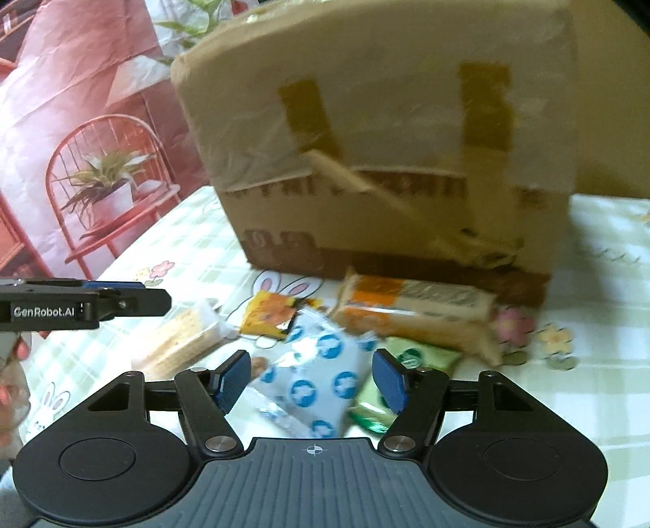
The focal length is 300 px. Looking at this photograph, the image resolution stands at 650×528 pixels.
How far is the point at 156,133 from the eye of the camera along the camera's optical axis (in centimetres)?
80.5

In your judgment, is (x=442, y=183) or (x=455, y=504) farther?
(x=442, y=183)

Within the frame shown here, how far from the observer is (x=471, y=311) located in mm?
177

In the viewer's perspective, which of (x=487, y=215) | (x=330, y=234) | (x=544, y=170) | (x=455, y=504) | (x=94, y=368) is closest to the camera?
(x=455, y=504)

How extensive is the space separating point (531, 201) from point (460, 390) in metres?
0.134

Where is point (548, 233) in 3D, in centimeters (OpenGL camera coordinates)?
(15.2, 3.3, -14.7)

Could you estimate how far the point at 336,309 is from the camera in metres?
0.221

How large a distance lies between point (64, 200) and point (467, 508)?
106.7 cm

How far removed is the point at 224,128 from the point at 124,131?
2.664ft

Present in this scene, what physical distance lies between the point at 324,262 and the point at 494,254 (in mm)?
143

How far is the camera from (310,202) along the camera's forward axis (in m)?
0.228

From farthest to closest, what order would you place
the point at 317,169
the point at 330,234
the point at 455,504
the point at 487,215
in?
the point at 330,234
the point at 317,169
the point at 487,215
the point at 455,504

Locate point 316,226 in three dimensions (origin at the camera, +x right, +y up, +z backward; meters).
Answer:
(0.006, 0.047, -0.243)

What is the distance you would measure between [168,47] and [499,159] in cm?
103.8

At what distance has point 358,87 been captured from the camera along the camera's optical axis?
147 mm

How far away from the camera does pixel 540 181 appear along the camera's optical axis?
0.130 m

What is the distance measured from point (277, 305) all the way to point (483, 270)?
0.167 m

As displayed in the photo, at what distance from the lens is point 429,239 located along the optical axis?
0.199 m

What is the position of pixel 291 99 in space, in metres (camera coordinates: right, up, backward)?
(-0.011, 0.120, -0.171)

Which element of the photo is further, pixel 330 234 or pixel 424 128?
pixel 330 234

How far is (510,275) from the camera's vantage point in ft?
0.599

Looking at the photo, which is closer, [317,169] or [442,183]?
[442,183]

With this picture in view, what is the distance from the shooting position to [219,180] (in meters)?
0.257
